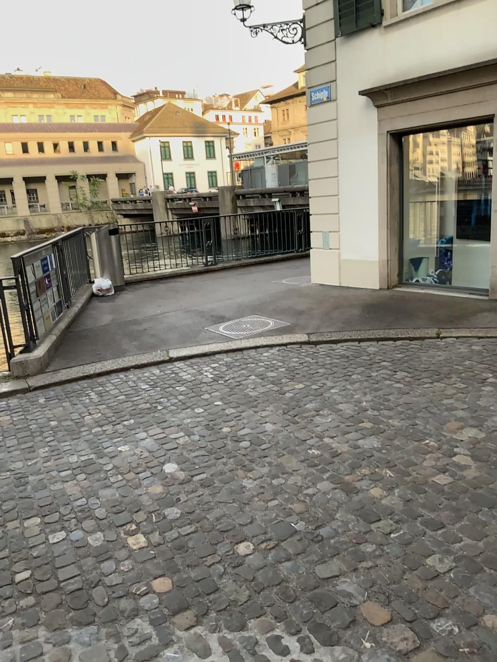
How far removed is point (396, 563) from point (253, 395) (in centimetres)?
232

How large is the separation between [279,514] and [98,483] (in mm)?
1183

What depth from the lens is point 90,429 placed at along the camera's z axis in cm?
418

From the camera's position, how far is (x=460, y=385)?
4215 millimetres

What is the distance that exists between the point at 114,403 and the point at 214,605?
9.12 ft

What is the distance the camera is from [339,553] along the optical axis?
2.38 meters

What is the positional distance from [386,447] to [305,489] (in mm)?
658

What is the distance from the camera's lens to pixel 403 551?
236 cm

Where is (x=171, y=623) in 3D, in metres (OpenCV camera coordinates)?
(-0.30, 1.12, 2.10)

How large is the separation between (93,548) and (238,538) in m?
0.69

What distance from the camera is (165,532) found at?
2686 mm

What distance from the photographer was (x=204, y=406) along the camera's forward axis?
14.4 ft

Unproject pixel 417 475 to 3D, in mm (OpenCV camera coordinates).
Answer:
(892, 784, 2951)

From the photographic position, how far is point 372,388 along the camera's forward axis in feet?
14.4

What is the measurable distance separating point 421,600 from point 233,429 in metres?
1.98

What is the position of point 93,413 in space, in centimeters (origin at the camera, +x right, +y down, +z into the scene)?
(-127, 69, 450)

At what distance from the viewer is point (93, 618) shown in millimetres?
2164

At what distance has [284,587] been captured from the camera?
2215 mm
